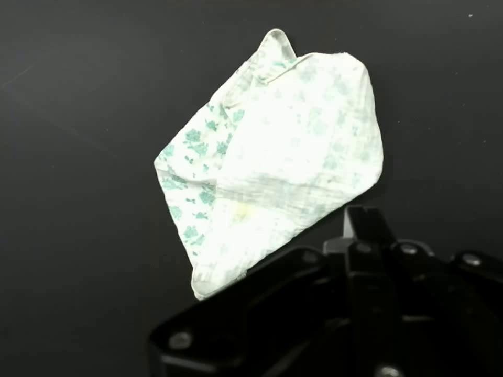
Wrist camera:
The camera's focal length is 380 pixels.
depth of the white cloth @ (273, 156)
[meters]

Approximately 0.345 m.

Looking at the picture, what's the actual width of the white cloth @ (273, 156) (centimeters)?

That'd be about 15.5 cm.

